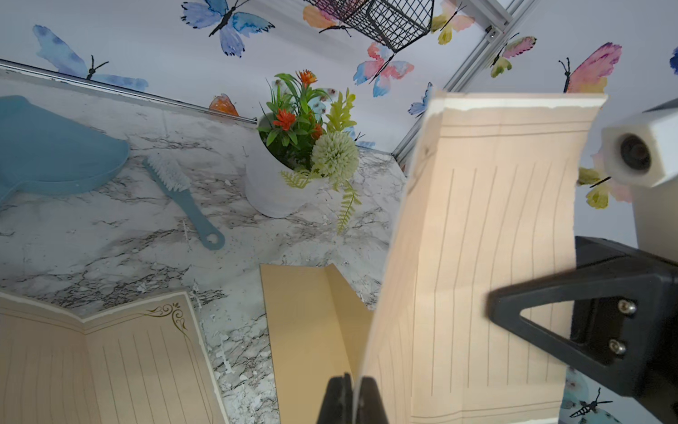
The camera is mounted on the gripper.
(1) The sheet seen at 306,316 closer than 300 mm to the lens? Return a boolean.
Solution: False
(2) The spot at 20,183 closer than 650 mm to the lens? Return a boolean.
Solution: True
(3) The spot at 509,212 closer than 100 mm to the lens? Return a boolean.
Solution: False
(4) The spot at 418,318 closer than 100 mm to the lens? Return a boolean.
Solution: False
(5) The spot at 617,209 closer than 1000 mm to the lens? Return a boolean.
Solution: True
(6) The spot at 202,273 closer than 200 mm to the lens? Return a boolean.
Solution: False
